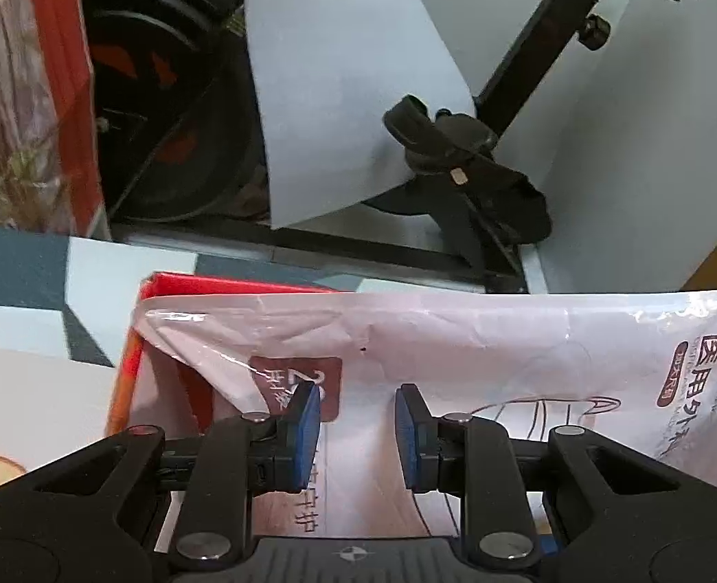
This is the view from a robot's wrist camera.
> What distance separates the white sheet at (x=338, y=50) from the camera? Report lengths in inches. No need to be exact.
Somewhere near 24 in.
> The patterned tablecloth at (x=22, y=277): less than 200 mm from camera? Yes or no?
No
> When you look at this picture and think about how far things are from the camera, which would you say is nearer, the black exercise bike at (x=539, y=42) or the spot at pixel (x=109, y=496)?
The spot at pixel (x=109, y=496) is closest.
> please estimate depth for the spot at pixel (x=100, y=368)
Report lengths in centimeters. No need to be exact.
I'd say 26 cm.
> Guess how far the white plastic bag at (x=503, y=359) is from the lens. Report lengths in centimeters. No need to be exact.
It's 16 cm away.
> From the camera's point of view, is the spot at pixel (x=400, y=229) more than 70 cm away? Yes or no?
Yes
